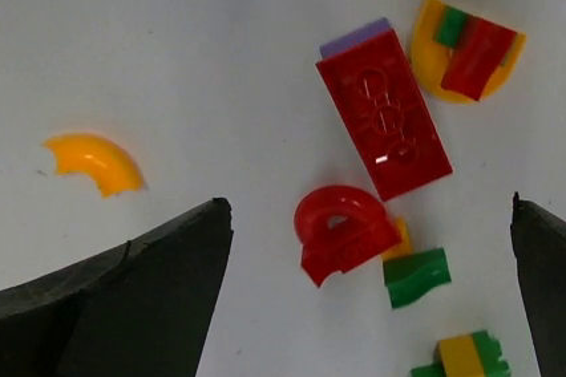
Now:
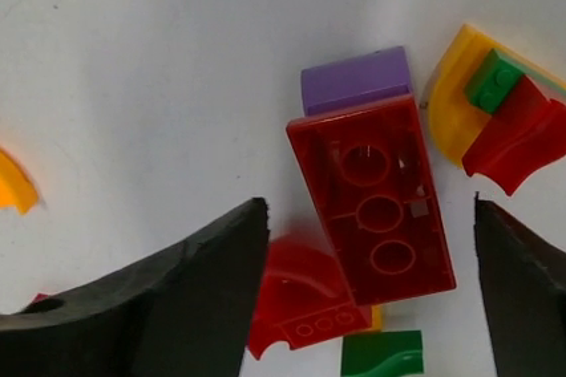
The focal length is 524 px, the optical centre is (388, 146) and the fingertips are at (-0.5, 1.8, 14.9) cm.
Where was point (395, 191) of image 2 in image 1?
[395, 102]
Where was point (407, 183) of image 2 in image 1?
[402, 96]
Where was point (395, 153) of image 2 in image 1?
[390, 73]
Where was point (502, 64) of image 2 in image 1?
[452, 12]
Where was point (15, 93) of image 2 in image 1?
[125, 101]
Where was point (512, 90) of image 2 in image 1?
[462, 27]
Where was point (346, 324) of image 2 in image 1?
[382, 242]
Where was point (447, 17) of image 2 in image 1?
out of view
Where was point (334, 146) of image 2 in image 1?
[348, 72]
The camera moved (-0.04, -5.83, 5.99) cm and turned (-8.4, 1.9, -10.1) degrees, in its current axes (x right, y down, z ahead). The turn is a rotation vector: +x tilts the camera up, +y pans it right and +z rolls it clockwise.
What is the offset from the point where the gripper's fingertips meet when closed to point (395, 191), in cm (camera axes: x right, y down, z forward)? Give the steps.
Match in image 1: (395, 102)
Lens distortion: small
With the camera's turn undone = (395, 102) rotated by (8.4, -1.9, 10.1) degrees = (392, 24)
Disparity in y = 24 - 191 = -167 px
Pixels from centre = 24 - 146 = -122 px
Depth = (focal length · move down - pixels from centre · move ahead) / disparity = (524 · (-5.83) - (-122) · 5.99) / (-167) = (-3054.92 - (-730.78)) / (-167) = -2324.14 / (-167) = 13.9 cm
Right of the camera = (x - centre x) · depth / focal length = (395 - 388) · 13.9 / 524 = 0.2 cm
Down from the camera = (y - centre y) · depth / focal length = (191 - 146) · 13.9 / 524 = 1.2 cm
From the fingertips = (right, down, depth) - fingertips = (0.2, 1.2, 13.9) - (-0.5, 1.8, 14.9) = (0.7, -0.6, -1.0) cm
Would the fingertips close on that exact spot? maybe
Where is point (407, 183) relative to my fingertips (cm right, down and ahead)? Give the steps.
Match in image 1: (402, 96)
Lens distortion: small
With the camera's turn undone = (402, 96) rotated by (8.4, -1.9, 10.1) degrees = (400, 19)
Disparity in y = 19 - 183 = -164 px
Pixels from centre = 19 - 146 = -127 px
Depth = (focal length · move down - pixels from centre · move ahead) / disparity = (524 · (-5.83) - (-127) · 5.99) / (-164) = (-3054.92 - (-760.73)) / (-164) = -2294.19 / (-164) = 14.0 cm
Right of the camera = (x - centre x) · depth / focal length = (407 - 388) · 14.0 / 524 = 0.5 cm
Down from the camera = (y - centre y) · depth / focal length = (183 - 146) · 14.0 / 524 = 1.0 cm
From the fingertips = (right, down, depth) - fingertips = (0.5, 1.0, 14.0) - (-0.5, 1.8, 14.9) = (1.0, -0.8, -0.9) cm
Would the fingertips close on that exact spot? maybe
